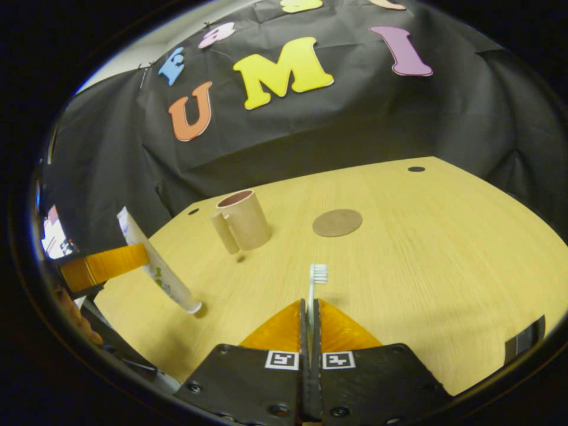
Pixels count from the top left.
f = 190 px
[request] Would the point at (342, 306) be farther from the viewpoint than the cup @ (242, 220)?
A) No B) Yes
[reply] A
[request] Estimate depth: the coaster @ (336, 222).
A) 34.2 cm B) 64.3 cm C) 121.0 cm
[reply] A
[request] How far back from the lens is the white toothbrush @ (314, 273)?
A) 15.6 cm B) 22.0 cm C) 31.1 cm D) 43.7 cm
[reply] A
[request] Tell me which of the point at (296, 186) and the point at (328, 335) sits nearer to the lens.
A) the point at (296, 186) B) the point at (328, 335)
[reply] B
[request] Would the point at (434, 121) be farther from the viewpoint than the point at (442, 268)?
A) No B) Yes
[reply] B
